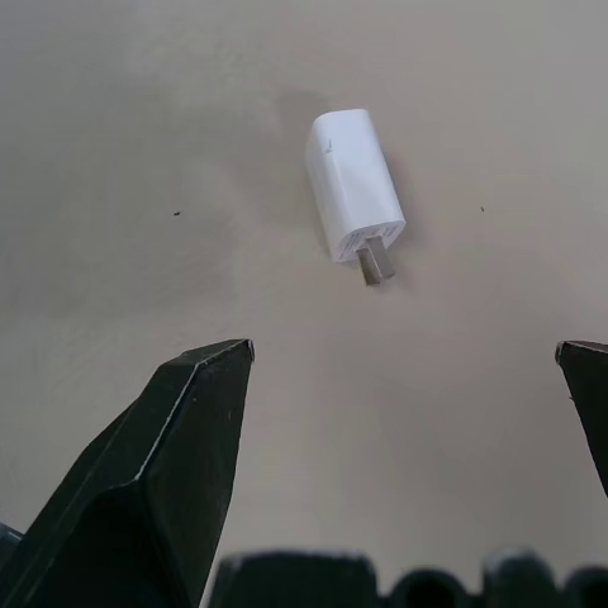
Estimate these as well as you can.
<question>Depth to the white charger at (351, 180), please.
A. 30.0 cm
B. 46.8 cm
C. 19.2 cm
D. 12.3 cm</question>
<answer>C</answer>
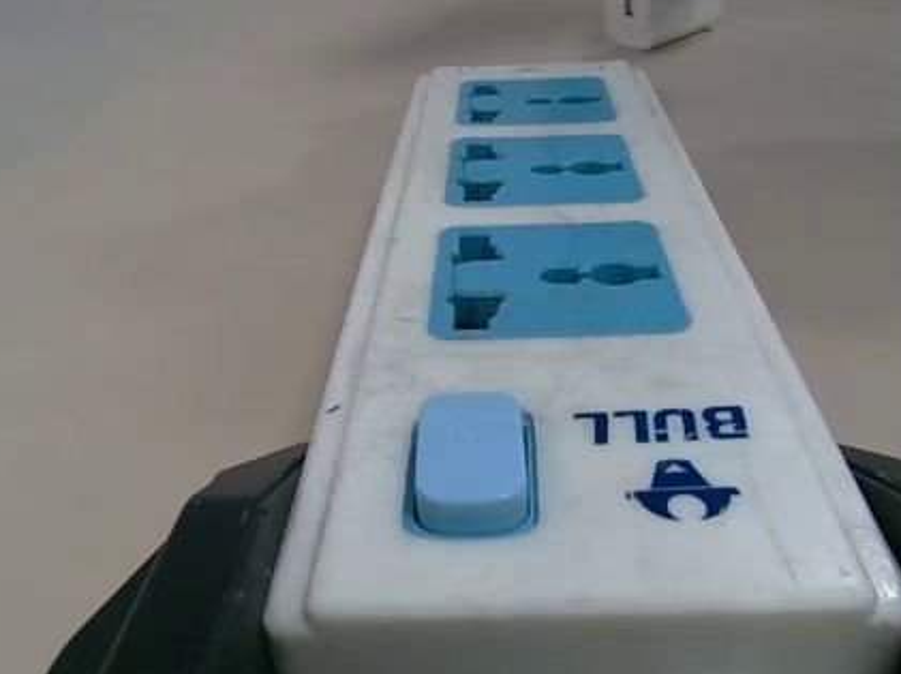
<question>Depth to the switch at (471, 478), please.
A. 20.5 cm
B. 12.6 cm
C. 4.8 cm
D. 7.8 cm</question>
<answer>D</answer>
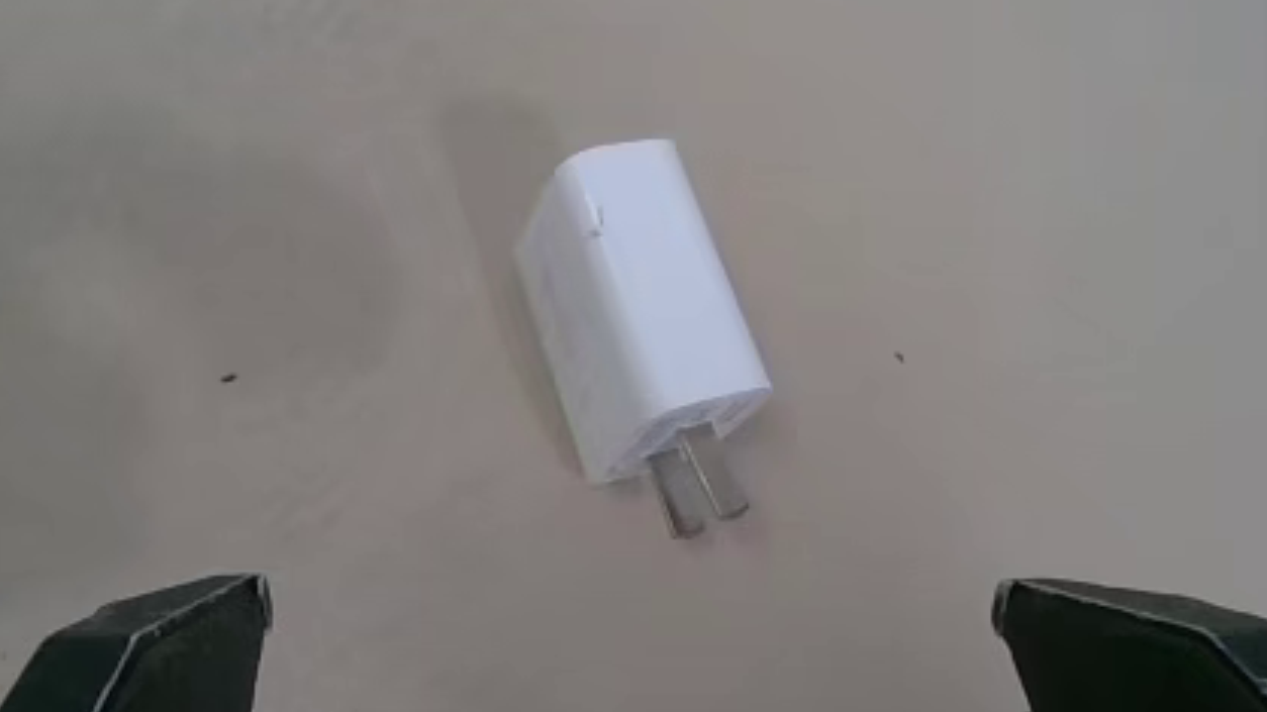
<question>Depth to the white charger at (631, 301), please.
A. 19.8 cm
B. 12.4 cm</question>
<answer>A</answer>
